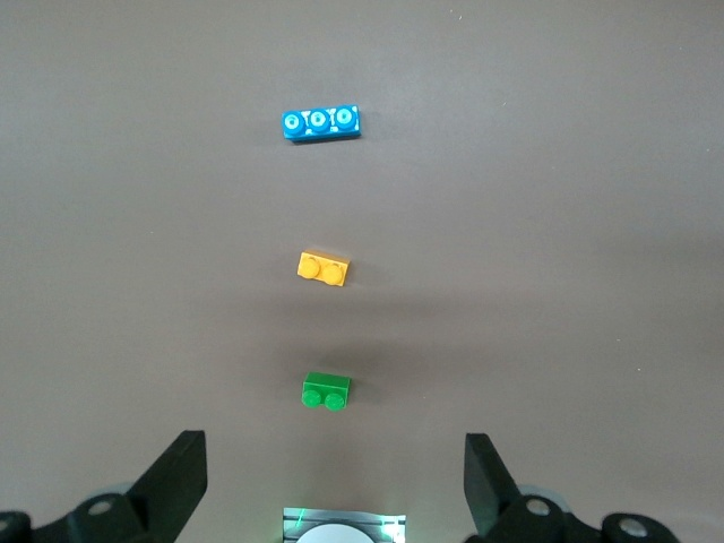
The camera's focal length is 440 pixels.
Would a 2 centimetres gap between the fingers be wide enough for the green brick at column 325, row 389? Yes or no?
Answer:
no
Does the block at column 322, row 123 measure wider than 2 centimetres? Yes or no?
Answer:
yes
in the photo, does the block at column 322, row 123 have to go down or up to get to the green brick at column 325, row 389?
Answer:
down
